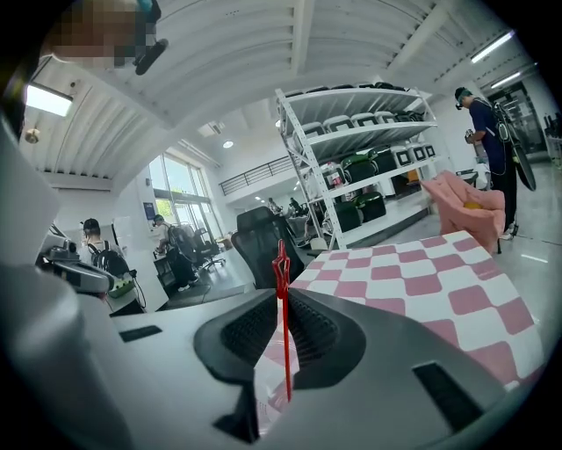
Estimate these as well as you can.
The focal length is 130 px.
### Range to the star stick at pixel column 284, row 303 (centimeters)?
10.2

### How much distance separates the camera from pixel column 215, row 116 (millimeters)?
1486

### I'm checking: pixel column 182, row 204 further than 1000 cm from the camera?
No.

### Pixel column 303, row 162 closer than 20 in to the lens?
No.

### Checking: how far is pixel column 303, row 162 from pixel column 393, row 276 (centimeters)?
129.0

